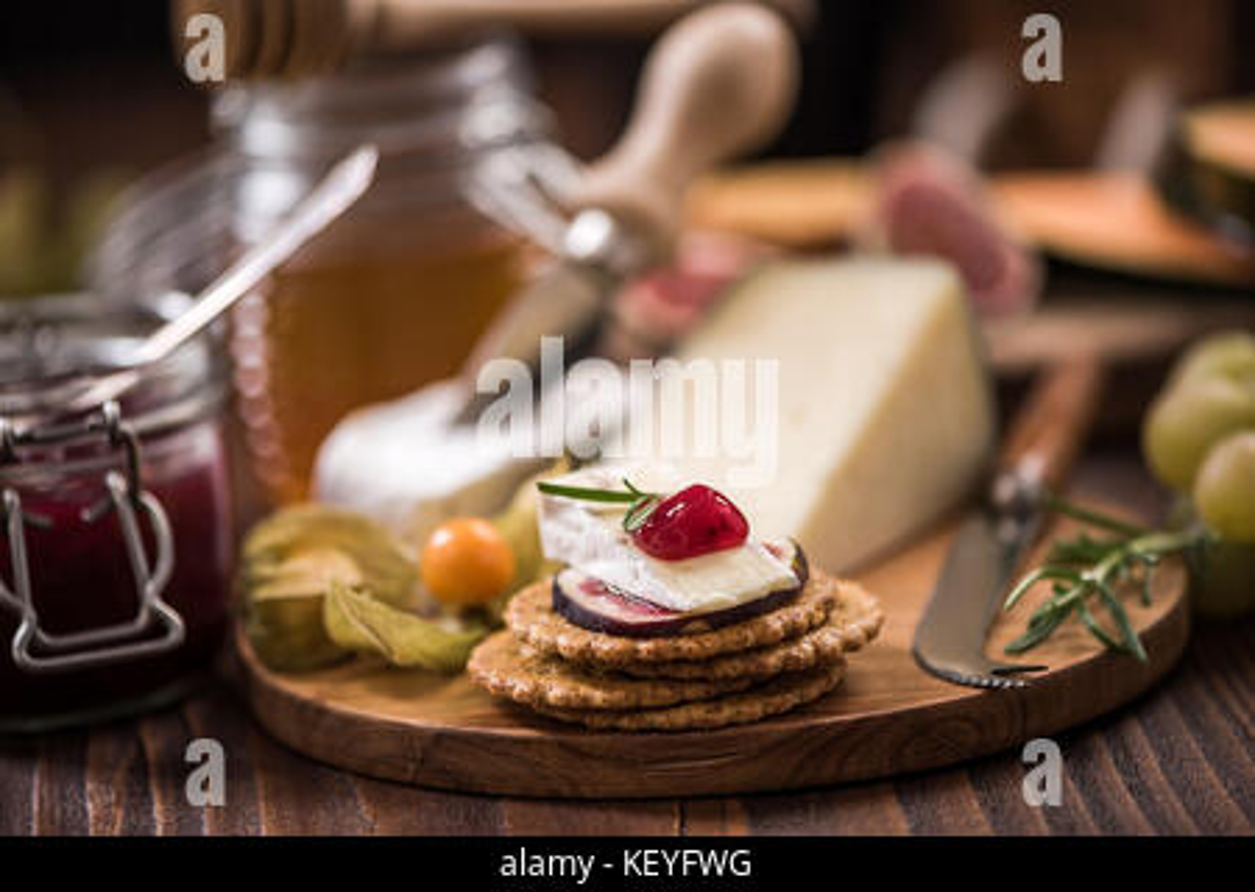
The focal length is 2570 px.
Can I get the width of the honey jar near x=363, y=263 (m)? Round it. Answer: 0.10 metres
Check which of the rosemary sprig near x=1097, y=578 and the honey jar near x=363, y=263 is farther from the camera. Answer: the honey jar
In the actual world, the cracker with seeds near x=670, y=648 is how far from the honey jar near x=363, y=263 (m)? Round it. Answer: 0.18 metres
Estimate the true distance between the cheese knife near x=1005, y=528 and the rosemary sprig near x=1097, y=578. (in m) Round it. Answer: 0.06 metres
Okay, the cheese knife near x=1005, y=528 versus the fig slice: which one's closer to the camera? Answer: the fig slice
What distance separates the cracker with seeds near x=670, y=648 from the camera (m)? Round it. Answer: 0.47 metres
